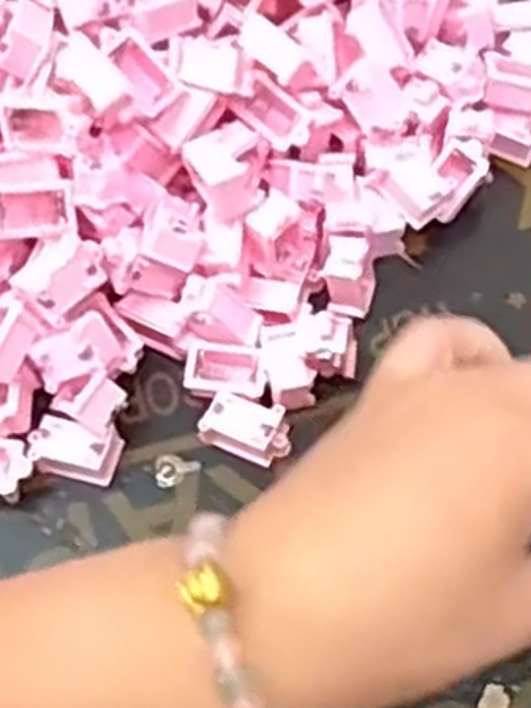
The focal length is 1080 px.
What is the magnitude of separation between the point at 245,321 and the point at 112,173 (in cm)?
6.5

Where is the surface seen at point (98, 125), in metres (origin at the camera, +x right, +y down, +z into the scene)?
(-0.054, -0.074, 0.370)

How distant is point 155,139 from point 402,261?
98mm

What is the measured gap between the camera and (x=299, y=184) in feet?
1.259

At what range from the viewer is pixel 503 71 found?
403 millimetres

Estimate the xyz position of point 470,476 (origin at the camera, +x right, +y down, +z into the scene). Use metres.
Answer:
(0.048, 0.029, 0.247)

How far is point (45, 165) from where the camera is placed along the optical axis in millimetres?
376

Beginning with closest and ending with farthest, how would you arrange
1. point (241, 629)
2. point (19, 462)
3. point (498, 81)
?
1. point (241, 629)
2. point (19, 462)
3. point (498, 81)

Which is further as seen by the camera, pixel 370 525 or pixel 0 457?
pixel 0 457

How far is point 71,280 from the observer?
0.360m

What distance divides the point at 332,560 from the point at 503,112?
0.729 ft

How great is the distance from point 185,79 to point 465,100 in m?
0.103

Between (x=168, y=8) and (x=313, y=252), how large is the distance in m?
0.100

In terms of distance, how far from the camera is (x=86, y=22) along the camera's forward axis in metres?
0.390

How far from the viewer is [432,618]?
252 millimetres

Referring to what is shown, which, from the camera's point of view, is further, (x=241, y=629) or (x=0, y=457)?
(x=0, y=457)

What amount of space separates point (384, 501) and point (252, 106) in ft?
0.642

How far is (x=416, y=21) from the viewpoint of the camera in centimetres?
41.5

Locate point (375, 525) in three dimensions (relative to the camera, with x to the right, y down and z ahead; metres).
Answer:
(0.026, 0.041, 0.252)

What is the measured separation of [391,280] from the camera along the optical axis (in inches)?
15.79

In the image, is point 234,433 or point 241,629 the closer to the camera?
point 241,629

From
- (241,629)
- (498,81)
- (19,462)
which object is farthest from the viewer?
(498,81)

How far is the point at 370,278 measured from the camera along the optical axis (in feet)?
1.288
